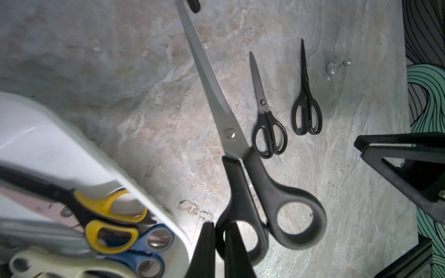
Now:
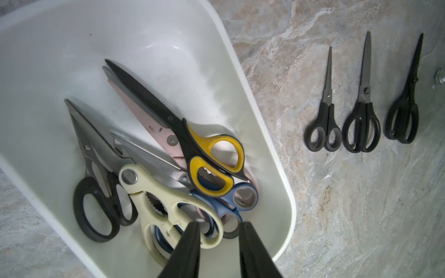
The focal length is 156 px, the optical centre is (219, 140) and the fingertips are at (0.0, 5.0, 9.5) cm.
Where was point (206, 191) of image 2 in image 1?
[109, 250]
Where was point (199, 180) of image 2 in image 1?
[104, 239]
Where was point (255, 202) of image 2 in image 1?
[171, 241]
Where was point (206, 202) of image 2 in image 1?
[118, 258]
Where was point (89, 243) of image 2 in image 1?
out of view
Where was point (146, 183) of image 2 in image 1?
[42, 265]
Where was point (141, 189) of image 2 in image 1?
[39, 271]
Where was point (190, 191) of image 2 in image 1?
[98, 253]
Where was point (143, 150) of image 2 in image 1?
[35, 232]
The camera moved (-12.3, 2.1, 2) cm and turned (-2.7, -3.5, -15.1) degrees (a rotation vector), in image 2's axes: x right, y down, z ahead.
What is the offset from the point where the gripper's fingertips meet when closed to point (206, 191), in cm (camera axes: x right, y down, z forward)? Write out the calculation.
In image 1: (109, 250)
Lens distortion: small
Without the rotation = (109, 250) rotated by (2.7, 3.5, 15.1) degrees = (103, 206)
Parallax in x = 103 - 206 = -103 px
Pixels from centre = 103 - 219 = -116 px
Depth = (focal length * move right - pixels from centre * move ahead) / parallax = (156 * (-12.3) - (-116) * 2) / (-103) = (-1918.8 - (-232)) / (-103) = -1686.8 / (-103) = 16.4 cm
Right of the camera: about -1.4 cm
Down from the camera: about 5.0 cm
Offset = (right, down, depth) - fingertips = (-1.4, 5.0, 16.4) - (0.0, 5.0, 9.5) = (-1.4, 0.0, 6.9) cm
Between the fingers? no
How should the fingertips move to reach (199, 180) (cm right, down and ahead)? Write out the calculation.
In image 1: (104, 239)
Lens distortion: small
Without the rotation = (104, 239) rotated by (2.7, 3.5, 15.1) degrees = (101, 195)
Parallax in x = 101 - 199 = -98 px
Pixels from centre = 101 - 219 = -118 px
Depth = (focal length * move right - pixels from centre * move ahead) / parallax = (156 * (-12.3) - (-118) * 2) / (-98) = (-1918.8 - (-236)) / (-98) = -1682.8 / (-98) = 17.2 cm
Right of the camera: about -2.2 cm
Down from the camera: about 4.1 cm
Offset = (right, down, depth) - fingertips = (-2.2, 4.1, 17.2) - (0.0, 5.0, 9.5) = (-2.2, -0.9, 7.7) cm
Between the fingers? no
